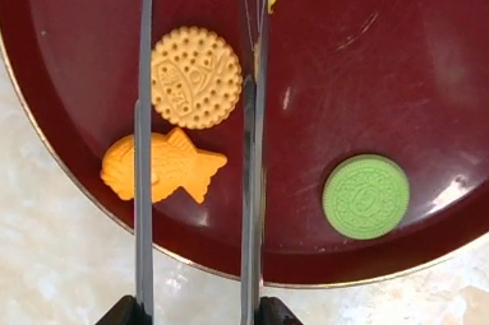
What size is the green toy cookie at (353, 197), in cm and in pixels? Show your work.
Physical size: about 4.5 cm
Edges: (322, 197), (409, 197)
Apparent size = 409 - 322 = 87 px
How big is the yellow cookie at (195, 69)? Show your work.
Physical size: about 4.8 cm
Edges: (195, 27), (195, 129)
Apparent size = 129 - 27 = 102 px
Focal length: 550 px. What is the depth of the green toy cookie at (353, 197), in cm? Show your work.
Distance from the camera = focal length * physical size / apparent size = 550 * 4.5 / 87 = 28.4 cm
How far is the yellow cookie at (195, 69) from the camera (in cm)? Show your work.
Distance from the camera = focal length * physical size / apparent size = 550 * 4.8 / 102 = 25.9 cm
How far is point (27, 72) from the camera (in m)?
0.272
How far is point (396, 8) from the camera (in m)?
0.262
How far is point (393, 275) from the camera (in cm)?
28.4
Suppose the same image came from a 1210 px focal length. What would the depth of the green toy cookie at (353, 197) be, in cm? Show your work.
Distance from the camera = focal length * physical size / apparent size = 1210 * 4.5 / 87 = 62.6 cm
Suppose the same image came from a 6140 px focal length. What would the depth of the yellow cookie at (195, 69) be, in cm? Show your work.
Distance from the camera = focal length * physical size / apparent size = 6140 * 4.8 / 102 = 288.9 cm
